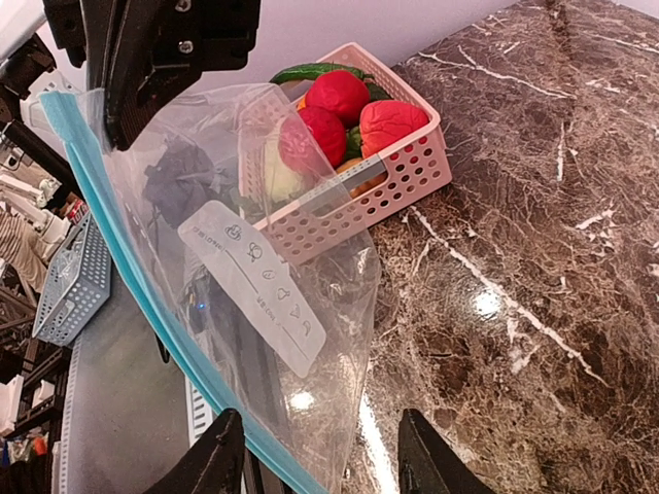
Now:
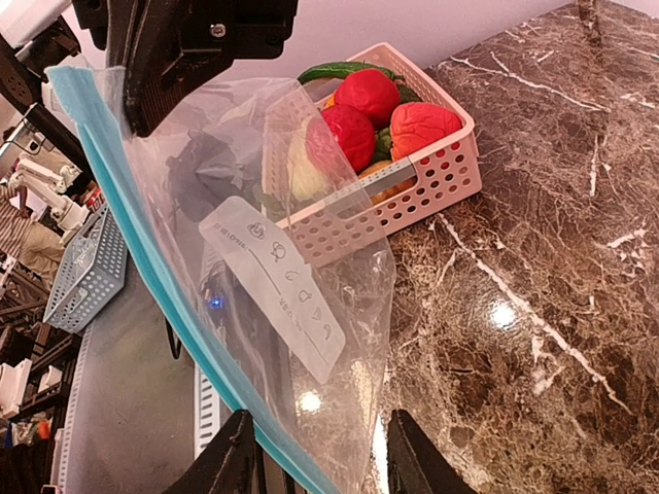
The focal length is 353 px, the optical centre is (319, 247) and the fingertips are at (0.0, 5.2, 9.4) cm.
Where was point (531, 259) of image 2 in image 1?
[502, 245]
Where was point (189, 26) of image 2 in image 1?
[160, 44]
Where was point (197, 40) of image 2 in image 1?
[167, 57]
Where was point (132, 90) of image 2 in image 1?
[111, 109]
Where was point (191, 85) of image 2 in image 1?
[163, 101]
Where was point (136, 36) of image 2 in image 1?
[112, 59]
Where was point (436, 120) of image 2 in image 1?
[403, 117]
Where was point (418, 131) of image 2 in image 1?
[386, 128]
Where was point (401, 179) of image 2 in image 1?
[372, 175]
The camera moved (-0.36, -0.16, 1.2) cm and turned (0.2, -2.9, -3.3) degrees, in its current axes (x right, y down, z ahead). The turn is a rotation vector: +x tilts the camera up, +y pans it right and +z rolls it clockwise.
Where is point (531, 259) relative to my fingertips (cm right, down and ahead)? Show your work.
Same point in image 1: (502, 245)
Lens distortion: too large to triangulate
Depth: about 25.1 cm
Right of the camera: about 17.2 cm
Down from the camera: about 1.0 cm
Offset = (right, down, depth) - fingertips = (17.2, 1.0, 25.1) - (0.0, 5.2, 9.4) = (17.2, -4.2, 15.7) cm
Would closing now pinch that exact spot? no
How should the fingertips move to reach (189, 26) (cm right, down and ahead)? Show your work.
Same point in image 1: (160, 44)
Lens distortion: large, but it has little effect on this depth
Corrected for the turn = (160, 44) rotated by (-0.2, 2.9, 3.3) degrees = (193, 42)
Parallax in y = 42 - 26 = 16 px
Pixels from centre = 42 - 247 = -205 px
Depth = (focal length * move down - pixels from centre * move ahead) / parallax = (353 * (-0.16) - (-205) * 1.2) / 16 = (-56.48 - (-246)) / 16 = 189.52 / 16 = 11.8 cm
Right of the camera: about -5.3 cm
Down from the camera: about -9.0 cm
Offset = (right, down, depth) - fingertips = (-5.3, -9.0, 11.8) - (0.0, 5.2, 9.4) = (-5.3, -14.2, 2.4) cm
Would closing now pinch that exact spot? no
